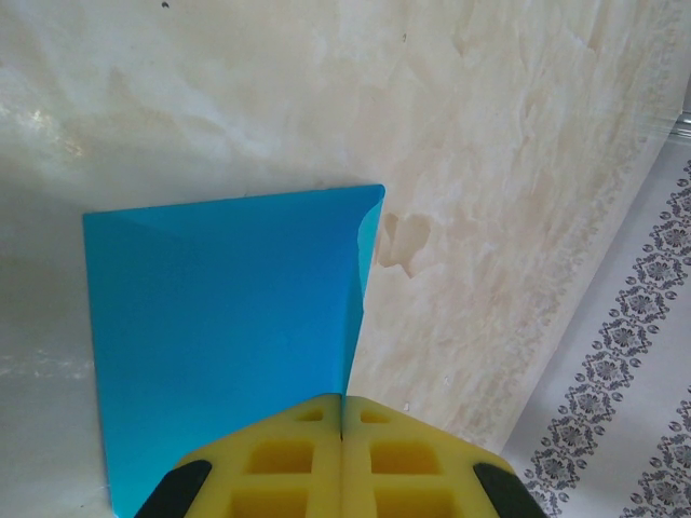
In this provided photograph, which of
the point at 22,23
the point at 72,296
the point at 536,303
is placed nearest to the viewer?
the point at 22,23

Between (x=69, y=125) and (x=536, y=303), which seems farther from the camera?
(x=536, y=303)

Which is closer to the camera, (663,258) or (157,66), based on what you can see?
(157,66)

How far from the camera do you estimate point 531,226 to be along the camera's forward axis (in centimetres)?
30.9

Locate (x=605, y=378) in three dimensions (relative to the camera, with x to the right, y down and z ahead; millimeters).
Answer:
(426, 184, 671)

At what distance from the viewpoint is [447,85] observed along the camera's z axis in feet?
0.524

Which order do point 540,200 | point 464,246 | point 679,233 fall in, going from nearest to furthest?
point 464,246 → point 540,200 → point 679,233

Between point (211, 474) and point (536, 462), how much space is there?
30.35 inches

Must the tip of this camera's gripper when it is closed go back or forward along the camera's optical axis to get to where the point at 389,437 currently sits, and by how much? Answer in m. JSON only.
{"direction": "back", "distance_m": 0.021}

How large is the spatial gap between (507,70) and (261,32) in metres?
0.136

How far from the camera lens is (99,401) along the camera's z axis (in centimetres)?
10.3

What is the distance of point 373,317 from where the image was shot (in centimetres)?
18.7

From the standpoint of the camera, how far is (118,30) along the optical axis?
7.6 centimetres

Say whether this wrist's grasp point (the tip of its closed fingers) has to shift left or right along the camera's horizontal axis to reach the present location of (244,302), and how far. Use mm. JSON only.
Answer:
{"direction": "left", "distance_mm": 28}

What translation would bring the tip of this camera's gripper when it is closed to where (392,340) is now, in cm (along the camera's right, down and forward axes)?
(2.6, 0.4, 11.8)

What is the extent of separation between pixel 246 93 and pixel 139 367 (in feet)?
0.235

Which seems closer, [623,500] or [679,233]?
[623,500]

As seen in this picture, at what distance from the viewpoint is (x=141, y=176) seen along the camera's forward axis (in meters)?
0.089

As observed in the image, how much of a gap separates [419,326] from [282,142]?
5.74 inches

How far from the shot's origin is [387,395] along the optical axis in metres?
0.234

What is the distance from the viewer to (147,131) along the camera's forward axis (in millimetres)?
87

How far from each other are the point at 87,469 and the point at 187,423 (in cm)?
2.6

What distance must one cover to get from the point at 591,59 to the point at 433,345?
20.6 centimetres

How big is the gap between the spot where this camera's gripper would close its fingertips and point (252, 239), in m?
0.052

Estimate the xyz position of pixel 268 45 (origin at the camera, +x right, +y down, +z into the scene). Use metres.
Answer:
(-0.016, -0.051, 0.099)

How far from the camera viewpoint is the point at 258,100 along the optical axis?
10.3cm

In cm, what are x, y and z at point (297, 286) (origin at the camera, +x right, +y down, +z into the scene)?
(-1.3, 0.8, 13.7)
